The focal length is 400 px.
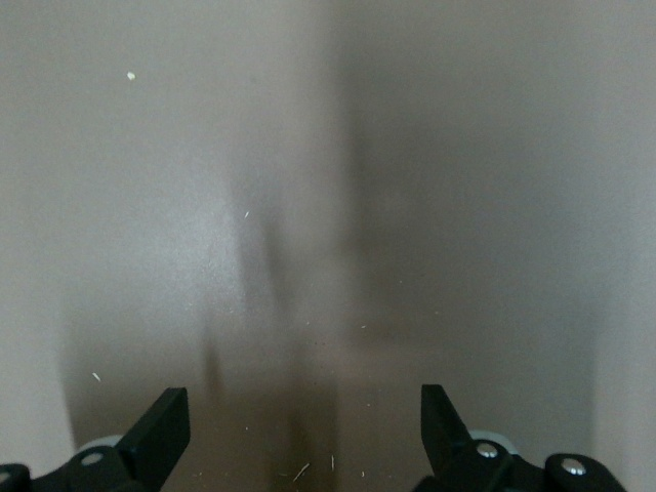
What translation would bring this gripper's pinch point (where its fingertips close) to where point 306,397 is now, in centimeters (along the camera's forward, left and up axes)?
(10.2, 0.6, -3.6)

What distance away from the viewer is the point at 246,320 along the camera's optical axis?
25.6cm

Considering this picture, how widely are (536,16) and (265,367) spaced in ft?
0.909

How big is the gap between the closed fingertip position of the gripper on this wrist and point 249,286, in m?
0.105

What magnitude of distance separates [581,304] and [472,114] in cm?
15.0

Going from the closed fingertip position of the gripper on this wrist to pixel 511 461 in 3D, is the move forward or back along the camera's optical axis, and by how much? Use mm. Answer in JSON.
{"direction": "back", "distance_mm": 63}

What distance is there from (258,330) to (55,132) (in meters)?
0.169

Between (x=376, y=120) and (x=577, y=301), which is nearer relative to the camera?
(x=376, y=120)

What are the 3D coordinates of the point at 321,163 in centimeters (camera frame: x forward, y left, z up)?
(24.4, 0.6, 5.3)

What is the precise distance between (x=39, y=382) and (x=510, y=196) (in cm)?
32.6

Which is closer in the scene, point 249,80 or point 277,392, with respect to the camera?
point 249,80

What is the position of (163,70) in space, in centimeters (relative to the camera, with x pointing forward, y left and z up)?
(22.9, 9.8, 10.5)

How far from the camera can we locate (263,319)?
0.842 feet

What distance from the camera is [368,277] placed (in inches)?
10.13

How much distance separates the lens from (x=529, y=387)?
0.276 metres

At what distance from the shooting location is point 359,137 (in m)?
0.243

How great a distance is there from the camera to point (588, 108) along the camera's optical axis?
0.250 meters

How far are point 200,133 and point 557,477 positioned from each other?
0.230 meters

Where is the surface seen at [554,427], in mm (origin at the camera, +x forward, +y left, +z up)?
(281, -159, -127)

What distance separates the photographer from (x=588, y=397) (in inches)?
10.99

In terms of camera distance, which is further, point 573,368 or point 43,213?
point 573,368

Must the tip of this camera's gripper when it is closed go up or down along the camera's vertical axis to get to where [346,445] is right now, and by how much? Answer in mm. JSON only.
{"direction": "down", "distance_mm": 73}

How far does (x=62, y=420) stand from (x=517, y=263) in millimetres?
316

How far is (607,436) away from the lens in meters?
0.284

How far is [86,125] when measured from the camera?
0.231 metres
